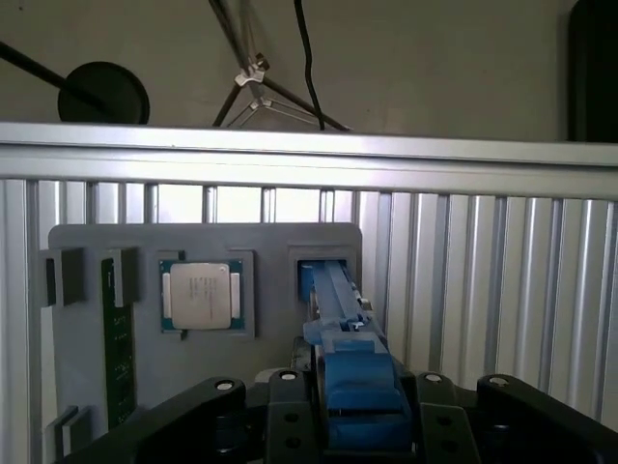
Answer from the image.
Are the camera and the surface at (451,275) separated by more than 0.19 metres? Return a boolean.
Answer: True
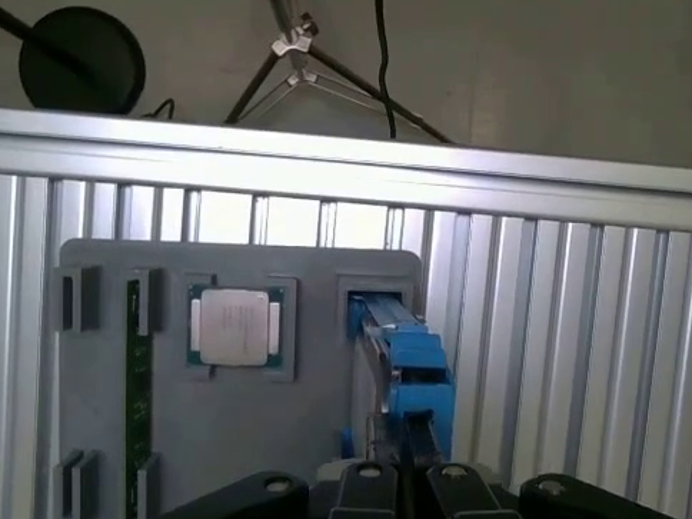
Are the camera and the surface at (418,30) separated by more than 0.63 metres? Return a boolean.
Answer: True
